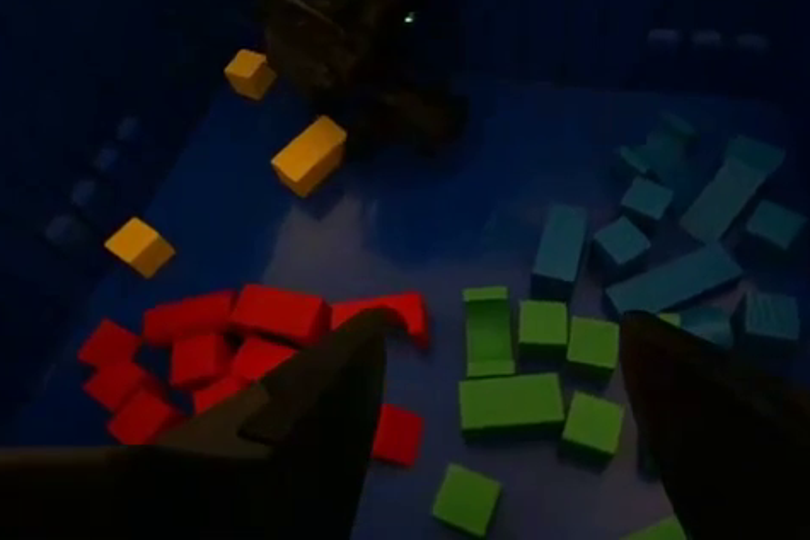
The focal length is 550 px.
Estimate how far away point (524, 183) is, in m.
0.43
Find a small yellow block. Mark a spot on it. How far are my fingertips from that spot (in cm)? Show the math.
Where the fingertips would meet: pixel (510, 334), depth ≈ 11.0 cm
Small yellow block: pixel (138, 244), depth ≈ 41.0 cm
Forward = object depth − fingertip depth = 41.0 − 11.0 = 30.0 cm
Right of the fingertips ≈ -25.0 cm
Down from the fingertips ≈ -1.4 cm
Total distance = √(forward² + right² + down²) = √(30.0² + (-25.0)² + (-1.4)²) = 39.1 cm
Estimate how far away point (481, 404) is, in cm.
32.7
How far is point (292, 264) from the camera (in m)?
0.42
